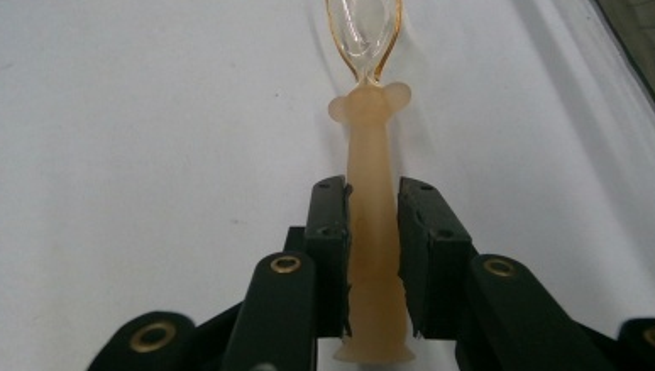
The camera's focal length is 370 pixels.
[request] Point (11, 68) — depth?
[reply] 14.2 centimeters
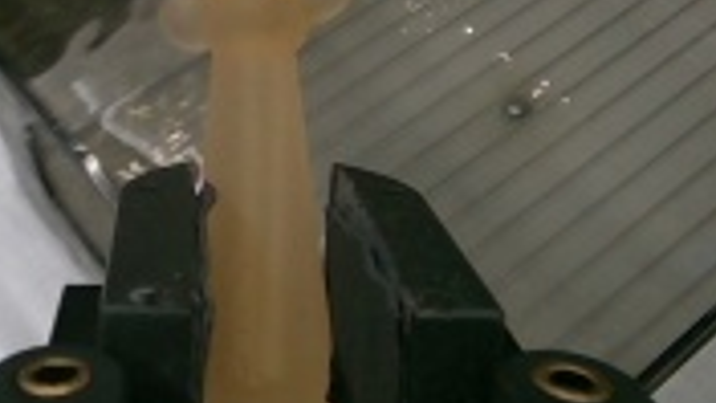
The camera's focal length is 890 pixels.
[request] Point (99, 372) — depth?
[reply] 6.7 centimeters
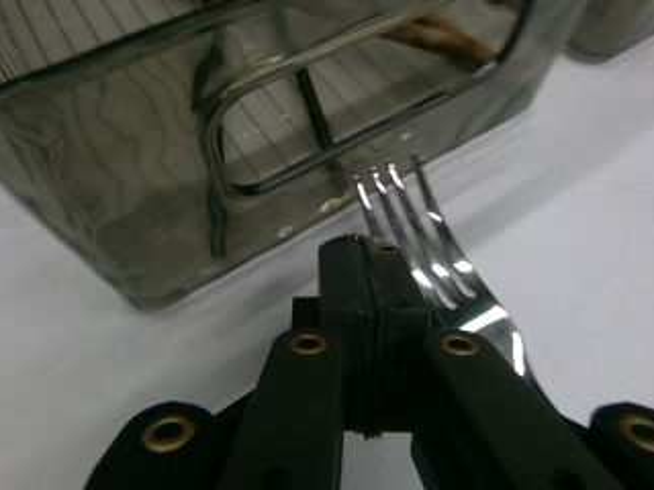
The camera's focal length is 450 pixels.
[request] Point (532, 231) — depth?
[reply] 13.6 centimeters
